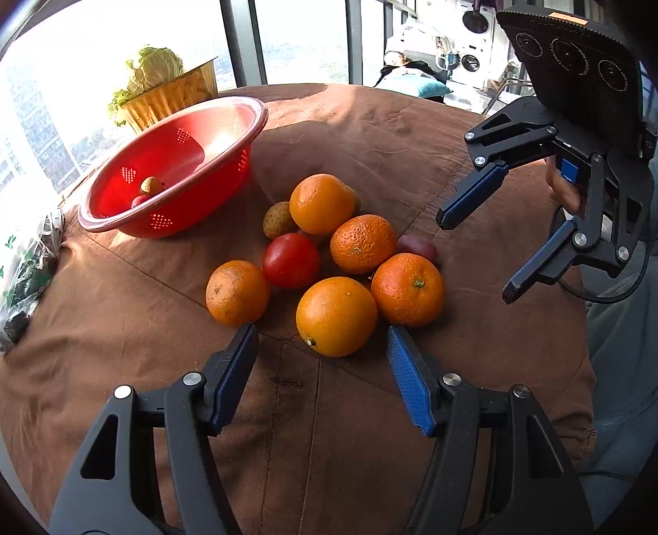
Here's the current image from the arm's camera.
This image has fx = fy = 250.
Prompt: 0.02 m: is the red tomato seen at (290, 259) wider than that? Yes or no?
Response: Yes

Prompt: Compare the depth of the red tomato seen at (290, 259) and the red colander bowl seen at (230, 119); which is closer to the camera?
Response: Between the red colander bowl seen at (230, 119) and the red tomato seen at (290, 259), the nearer to the camera turns out to be the red tomato.

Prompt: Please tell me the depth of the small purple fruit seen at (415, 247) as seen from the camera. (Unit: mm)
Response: The estimated depth of the small purple fruit seen at (415, 247) from the camera is 146 mm.

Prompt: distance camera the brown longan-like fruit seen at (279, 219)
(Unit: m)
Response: The distance from the camera to the brown longan-like fruit seen at (279, 219) is 0.158 m.

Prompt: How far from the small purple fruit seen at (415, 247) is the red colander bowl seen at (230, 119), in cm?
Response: The Euclidean distance from the red colander bowl seen at (230, 119) to the small purple fruit seen at (415, 247) measures 22.3 cm.

